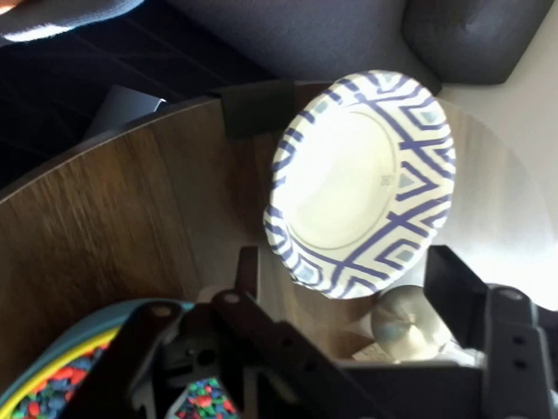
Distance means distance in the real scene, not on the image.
Question: Now find how far pixel (x=397, y=366) is from pixel (x=113, y=20). Answer in a sentence.
Answer: Pixel (x=113, y=20) and pixel (x=397, y=366) are 121.5 cm apart.

Question: Does the camera see pixel (x=124, y=59) at a greater distance than pixel (x=503, y=322)? Reply YES or NO.
Answer: YES

Question: How do pixel (x=140, y=254) and pixel (x=397, y=366) compare, which is closer to the camera? Answer in a sentence.
Answer: Checking pixel (x=140, y=254) against pixel (x=397, y=366), the one with less depth is pixel (x=397, y=366).

Question: Between pixel (x=287, y=348) and pixel (x=465, y=186), what's closest to the camera? Answer in a sentence.
Answer: Comparing pixel (x=287, y=348) and pixel (x=465, y=186), the smaller distance from the camera belongs to pixel (x=287, y=348).

Question: what depth is pixel (x=113, y=20) at
Answer in a sentence.
Answer: Seen from the camera, pixel (x=113, y=20) lies at a depth of 109.3 cm.

Question: How much distance lies between pixel (x=503, y=322) and pixel (x=140, y=254), point to point? Answer in a sentence.
Answer: Pixel (x=503, y=322) and pixel (x=140, y=254) sit about 20.9 cm from each other.

Question: How far is pixel (x=124, y=59) located from pixel (x=465, y=186)? Answer in a sentence.
Answer: The 3D distance between pixel (x=124, y=59) and pixel (x=465, y=186) comes to 101.5 cm.

